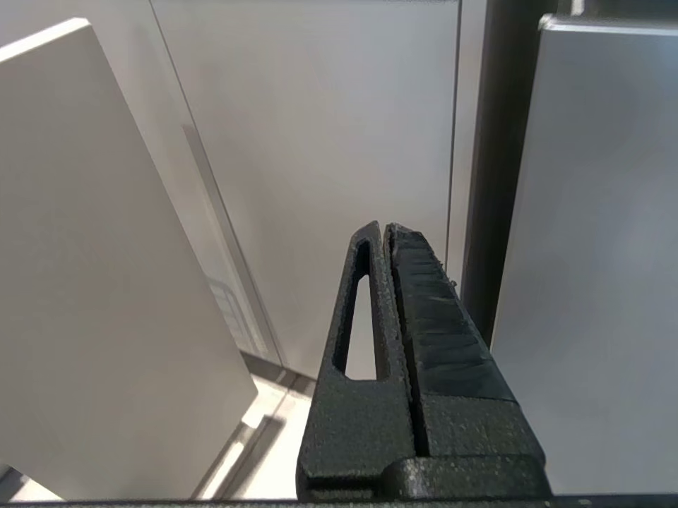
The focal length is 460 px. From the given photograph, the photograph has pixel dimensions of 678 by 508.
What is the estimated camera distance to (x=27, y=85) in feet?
1.25

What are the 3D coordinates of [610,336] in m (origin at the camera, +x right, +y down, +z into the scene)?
(0.219, 0.067, 0.354)

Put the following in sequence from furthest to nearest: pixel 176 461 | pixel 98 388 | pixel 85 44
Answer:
pixel 176 461 > pixel 98 388 > pixel 85 44

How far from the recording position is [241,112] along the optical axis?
0.49m

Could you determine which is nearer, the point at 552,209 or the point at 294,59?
the point at 552,209

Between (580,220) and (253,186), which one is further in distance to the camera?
(253,186)

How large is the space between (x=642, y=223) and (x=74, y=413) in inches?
22.74

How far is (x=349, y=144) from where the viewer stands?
0.46 m

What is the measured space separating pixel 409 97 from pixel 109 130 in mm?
304

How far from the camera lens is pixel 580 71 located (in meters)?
0.25

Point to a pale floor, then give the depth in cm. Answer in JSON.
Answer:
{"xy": [258, 451], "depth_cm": 86.6}

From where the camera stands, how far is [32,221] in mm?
410

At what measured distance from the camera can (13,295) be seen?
410 millimetres

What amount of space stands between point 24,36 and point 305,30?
39.9cm

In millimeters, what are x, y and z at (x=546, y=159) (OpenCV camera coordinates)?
(137, -63, 293)

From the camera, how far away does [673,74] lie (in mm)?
228

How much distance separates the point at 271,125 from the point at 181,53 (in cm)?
11.7

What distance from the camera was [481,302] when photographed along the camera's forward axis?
0.55 m
